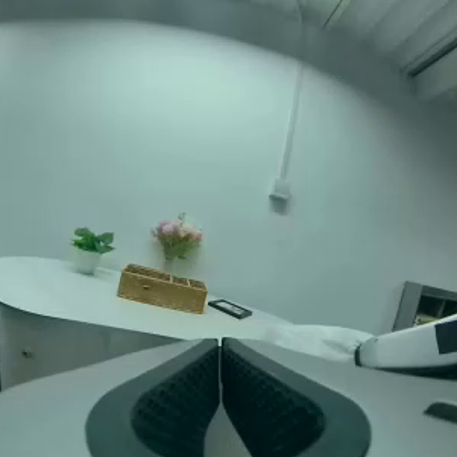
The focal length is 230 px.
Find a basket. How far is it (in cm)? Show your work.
Location: (148, 286)
Endpoints: (120, 279), (205, 300)
Apparent size = sqrt((205 - 120)^2 + (300 - 279)^2) = 88 px
Actual size ≈ 32.0 cm
Depth = focal length * actual size / apparent size = 230 * 32.0 / 88 = 83.6 cm
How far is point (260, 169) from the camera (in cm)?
121.6
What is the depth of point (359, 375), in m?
0.065
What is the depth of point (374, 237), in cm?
131.7
